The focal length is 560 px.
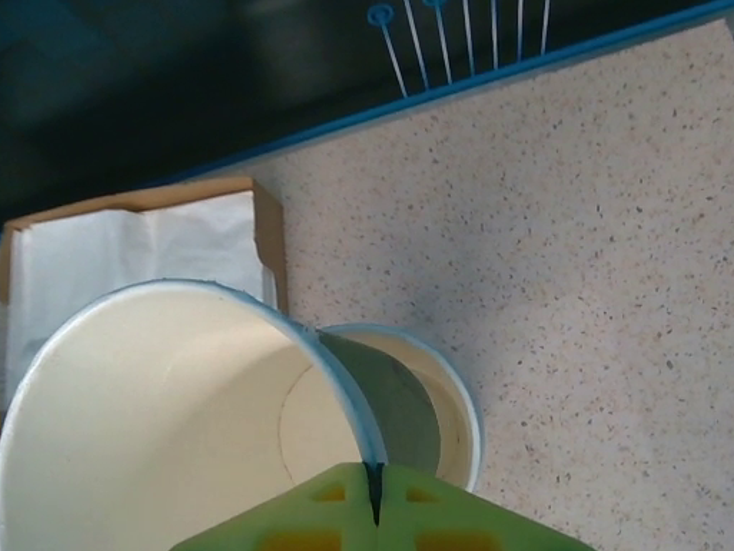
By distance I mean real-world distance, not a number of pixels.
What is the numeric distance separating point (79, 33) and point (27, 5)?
0.098ft

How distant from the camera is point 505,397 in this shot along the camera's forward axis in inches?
14.59

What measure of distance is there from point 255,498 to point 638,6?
1.390 ft

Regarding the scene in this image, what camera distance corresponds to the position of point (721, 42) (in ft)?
1.29

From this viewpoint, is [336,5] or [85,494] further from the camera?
[336,5]

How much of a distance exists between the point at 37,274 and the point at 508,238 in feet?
1.16

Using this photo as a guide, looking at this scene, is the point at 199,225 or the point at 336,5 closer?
the point at 336,5

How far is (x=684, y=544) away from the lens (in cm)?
32.6

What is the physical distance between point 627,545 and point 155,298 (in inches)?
13.26

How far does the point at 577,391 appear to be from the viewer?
0.36 meters

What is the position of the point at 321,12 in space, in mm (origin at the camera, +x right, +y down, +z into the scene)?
(-29, -165, 353)

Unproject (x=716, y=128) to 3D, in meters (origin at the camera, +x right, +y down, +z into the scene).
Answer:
(0.239, -0.101, 0.381)

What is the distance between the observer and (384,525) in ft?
0.23

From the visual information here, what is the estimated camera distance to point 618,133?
0.40 metres

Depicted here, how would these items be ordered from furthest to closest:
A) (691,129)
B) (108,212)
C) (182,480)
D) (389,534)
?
(108,212) > (691,129) > (182,480) > (389,534)

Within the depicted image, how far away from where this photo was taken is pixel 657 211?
0.38 meters

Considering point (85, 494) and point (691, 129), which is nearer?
point (85, 494)

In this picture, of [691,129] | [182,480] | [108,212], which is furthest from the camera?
[108,212]

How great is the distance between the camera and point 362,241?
0.42 metres

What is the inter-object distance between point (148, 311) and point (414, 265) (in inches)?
11.70

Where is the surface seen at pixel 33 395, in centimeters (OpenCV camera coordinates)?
(-7.2, 2.6, 12.0)

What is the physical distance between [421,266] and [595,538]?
0.21 m

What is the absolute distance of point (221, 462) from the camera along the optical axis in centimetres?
16.6
